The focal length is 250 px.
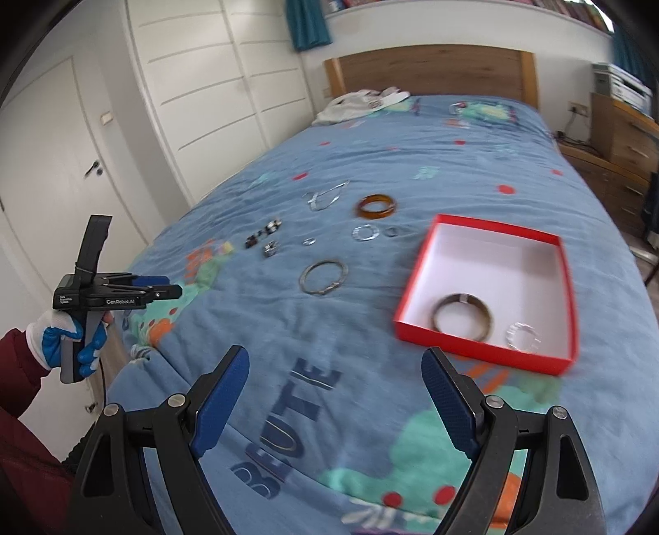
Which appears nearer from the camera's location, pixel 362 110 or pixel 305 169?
pixel 305 169

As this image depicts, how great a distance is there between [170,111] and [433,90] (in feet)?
5.395

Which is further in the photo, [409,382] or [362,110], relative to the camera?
[362,110]

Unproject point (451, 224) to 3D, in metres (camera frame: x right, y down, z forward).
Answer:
(0.179, -0.086, 0.357)

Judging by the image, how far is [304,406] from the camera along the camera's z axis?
248 mm

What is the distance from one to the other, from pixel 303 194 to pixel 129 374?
0.545 metres

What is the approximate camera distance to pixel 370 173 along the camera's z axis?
1.998 feet

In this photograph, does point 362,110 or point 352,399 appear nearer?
point 352,399

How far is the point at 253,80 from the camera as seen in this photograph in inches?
50.35

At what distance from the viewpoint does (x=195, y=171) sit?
1168 millimetres

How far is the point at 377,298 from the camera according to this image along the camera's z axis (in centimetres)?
31.6

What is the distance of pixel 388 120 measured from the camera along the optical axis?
110.1 cm

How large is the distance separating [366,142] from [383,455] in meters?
0.941

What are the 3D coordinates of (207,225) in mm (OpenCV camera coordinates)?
(-365, -157, 646)

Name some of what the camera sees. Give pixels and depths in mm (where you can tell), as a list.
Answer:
- wooden headboard (428, 70)
- silver bracelet (523, 336)
- amber bangle (375, 206)
- white cloth (362, 103): 1266 mm
- necklace (325, 195)
- flat silver ring (366, 232)

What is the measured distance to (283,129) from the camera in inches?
65.82

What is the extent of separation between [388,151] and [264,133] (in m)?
1.230

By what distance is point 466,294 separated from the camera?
0.283 m
